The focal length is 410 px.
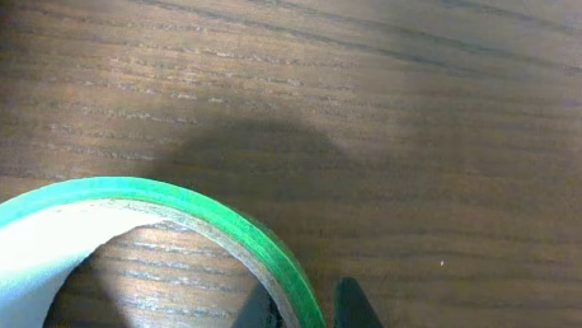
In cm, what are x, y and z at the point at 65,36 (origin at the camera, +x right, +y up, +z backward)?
(-7.8, 4.4, -14.6)

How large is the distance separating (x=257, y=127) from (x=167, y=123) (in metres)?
0.030

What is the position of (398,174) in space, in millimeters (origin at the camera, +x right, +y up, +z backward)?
(37, -4, -139)

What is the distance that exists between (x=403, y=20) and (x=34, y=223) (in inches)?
5.20

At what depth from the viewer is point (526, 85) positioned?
0.484 feet

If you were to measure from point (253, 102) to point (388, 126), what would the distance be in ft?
0.156

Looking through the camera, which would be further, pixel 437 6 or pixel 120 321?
pixel 437 6

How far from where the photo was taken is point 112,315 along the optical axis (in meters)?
0.127

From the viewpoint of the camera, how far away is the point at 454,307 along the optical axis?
130mm

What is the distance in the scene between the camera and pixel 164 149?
13.8 centimetres

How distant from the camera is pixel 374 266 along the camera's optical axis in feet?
0.432

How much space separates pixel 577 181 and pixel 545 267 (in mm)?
34

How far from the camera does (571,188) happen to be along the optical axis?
13.9 centimetres

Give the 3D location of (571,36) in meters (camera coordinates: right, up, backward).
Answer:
(0.109, 0.050, -0.153)

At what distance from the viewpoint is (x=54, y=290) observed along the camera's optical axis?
0.124 meters

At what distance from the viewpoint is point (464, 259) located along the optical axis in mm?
133

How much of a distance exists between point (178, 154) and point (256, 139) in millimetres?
26

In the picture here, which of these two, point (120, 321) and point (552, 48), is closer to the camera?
point (120, 321)

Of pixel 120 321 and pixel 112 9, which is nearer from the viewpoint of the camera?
pixel 120 321

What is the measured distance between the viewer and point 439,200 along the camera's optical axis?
0.137 m

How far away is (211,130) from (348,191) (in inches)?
1.98
